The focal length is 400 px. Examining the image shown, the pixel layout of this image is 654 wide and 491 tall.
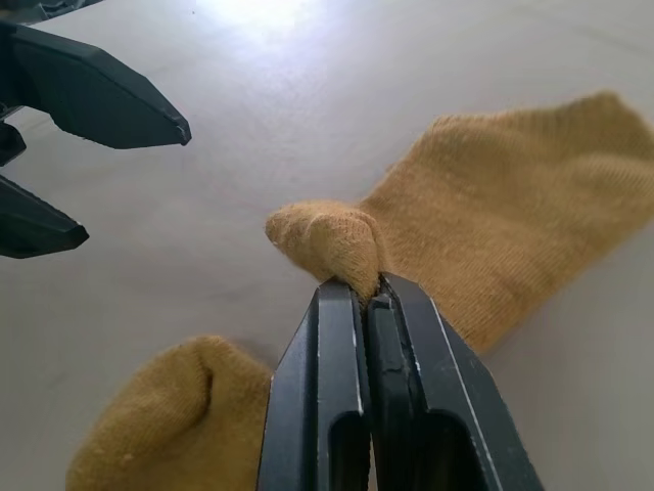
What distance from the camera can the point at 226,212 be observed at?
7.30 inches

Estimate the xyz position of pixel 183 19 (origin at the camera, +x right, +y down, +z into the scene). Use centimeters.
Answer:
(-12.9, -21.0, 37.1)

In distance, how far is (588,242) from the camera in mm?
120

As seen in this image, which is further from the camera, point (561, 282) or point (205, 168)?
point (205, 168)

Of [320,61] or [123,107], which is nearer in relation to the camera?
[123,107]

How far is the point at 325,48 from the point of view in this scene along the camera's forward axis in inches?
11.01

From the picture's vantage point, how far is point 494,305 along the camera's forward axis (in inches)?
4.34

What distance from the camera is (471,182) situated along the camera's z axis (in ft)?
0.461

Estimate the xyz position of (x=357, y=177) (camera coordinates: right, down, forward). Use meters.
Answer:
(0.016, -0.031, 0.183)

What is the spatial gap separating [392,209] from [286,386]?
90 mm

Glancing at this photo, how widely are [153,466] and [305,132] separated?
166mm

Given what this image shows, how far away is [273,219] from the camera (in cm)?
12.1

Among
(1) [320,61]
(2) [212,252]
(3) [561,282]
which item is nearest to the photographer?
(3) [561,282]

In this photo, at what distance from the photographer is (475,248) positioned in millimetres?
124

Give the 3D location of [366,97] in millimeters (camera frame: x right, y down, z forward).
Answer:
(25, -84, 227)

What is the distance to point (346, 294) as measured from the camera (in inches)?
3.09

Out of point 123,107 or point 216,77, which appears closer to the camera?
point 123,107

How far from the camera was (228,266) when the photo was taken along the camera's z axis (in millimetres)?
162

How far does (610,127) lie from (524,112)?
0.029 meters

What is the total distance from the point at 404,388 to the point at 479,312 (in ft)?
0.185

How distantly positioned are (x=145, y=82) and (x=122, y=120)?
15 millimetres

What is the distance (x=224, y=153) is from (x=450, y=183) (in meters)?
0.126

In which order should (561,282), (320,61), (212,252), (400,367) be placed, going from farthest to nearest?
(320,61), (212,252), (561,282), (400,367)
